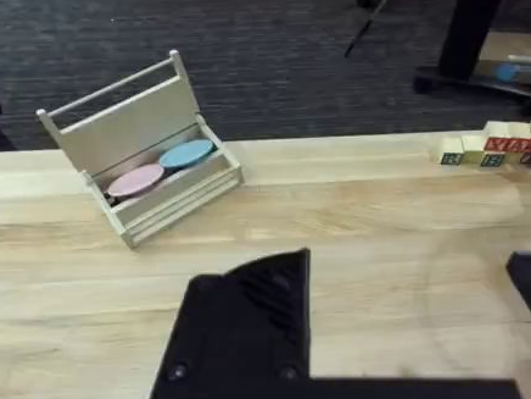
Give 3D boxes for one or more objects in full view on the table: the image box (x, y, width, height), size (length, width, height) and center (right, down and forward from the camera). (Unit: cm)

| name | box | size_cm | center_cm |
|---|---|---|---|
| wooden toolbox | [37, 50, 207, 198] | [19.0, 15.6, 11.2] | [-15.4, -6.0, 64.0] |

